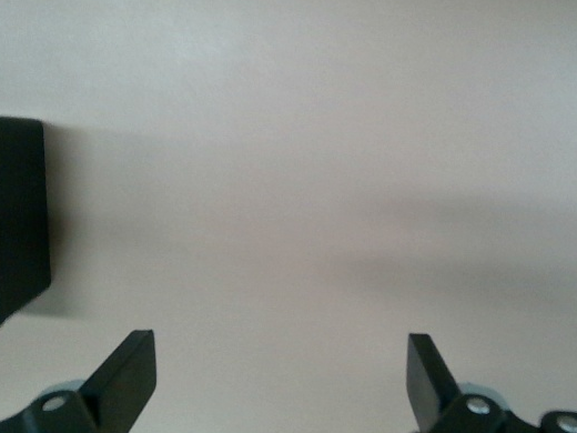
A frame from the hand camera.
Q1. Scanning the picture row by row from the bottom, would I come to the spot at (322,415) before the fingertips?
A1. Yes

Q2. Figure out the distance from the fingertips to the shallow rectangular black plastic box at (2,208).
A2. Approximately 448 millimeters

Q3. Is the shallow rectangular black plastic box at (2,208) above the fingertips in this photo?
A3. Yes

